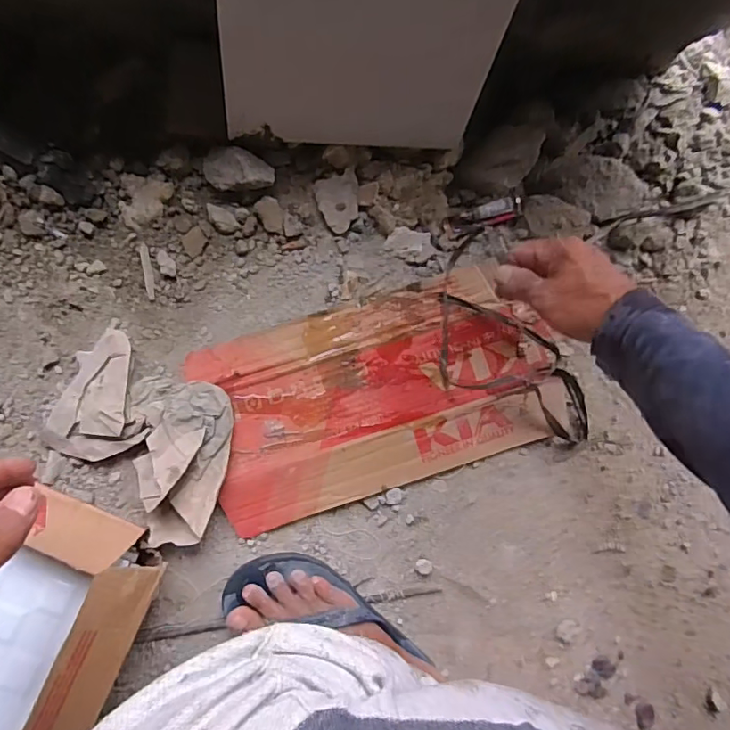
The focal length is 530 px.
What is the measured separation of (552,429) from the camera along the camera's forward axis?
1.973ft

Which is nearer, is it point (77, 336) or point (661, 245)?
point (77, 336)

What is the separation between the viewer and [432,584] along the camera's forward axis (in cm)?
55.7

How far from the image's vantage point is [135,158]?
1.899ft

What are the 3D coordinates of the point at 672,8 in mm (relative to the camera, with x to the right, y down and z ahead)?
(325, -378, 640)

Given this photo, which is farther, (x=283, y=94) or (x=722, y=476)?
(x=283, y=94)

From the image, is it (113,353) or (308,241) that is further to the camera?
(308,241)

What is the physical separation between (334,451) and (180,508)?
16.7 cm

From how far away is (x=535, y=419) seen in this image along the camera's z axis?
1.976 ft

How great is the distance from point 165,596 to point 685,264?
71.9 centimetres

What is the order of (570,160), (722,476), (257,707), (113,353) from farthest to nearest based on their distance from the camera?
1. (570,160)
2. (113,353)
3. (722,476)
4. (257,707)

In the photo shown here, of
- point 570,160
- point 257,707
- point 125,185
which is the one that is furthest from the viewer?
point 570,160

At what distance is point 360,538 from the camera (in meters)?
0.564

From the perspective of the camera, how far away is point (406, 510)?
0.573 m

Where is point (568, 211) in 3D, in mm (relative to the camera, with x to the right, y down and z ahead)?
(230, -174, 658)

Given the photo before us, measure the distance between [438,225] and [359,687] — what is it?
0.527m

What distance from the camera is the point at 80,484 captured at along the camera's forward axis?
1.691 feet

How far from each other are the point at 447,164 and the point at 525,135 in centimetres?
8.4

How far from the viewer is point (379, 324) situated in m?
0.590

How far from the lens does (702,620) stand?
634mm

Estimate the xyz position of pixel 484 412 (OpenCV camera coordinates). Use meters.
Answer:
(0.128, 0.053, 0.595)

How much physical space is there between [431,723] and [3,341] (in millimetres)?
546

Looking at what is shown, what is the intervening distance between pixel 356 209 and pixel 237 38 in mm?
198
